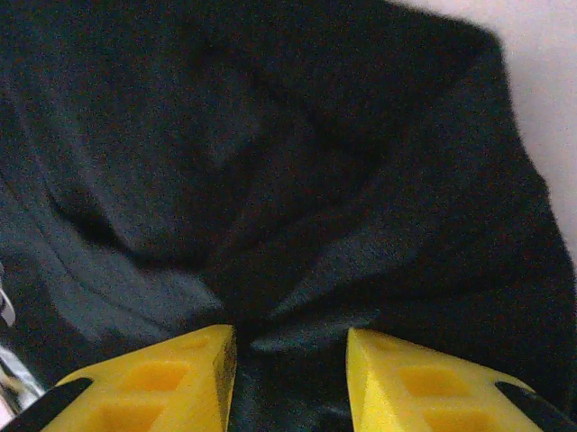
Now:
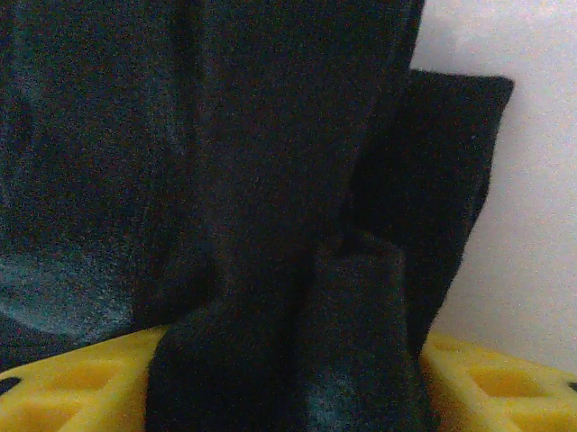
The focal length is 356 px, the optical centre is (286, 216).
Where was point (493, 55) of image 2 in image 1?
out of view
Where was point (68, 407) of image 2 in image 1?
on the gripper
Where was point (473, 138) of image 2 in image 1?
moved
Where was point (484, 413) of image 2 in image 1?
on the gripper
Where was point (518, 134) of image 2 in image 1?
out of view
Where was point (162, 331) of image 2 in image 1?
on the gripper
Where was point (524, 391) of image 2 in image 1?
on the gripper
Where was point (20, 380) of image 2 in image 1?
on the gripper
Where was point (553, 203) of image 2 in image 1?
out of view
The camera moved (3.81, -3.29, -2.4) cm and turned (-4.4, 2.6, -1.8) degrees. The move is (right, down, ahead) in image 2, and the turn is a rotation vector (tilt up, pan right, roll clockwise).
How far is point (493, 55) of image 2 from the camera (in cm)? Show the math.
In image 1: out of view, so can't triangulate
Estimated depth ≈ 6.8 cm
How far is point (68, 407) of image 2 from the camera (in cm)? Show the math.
In image 1: it moves with the camera, so can't triangulate
Estimated depth ≈ 5.8 cm
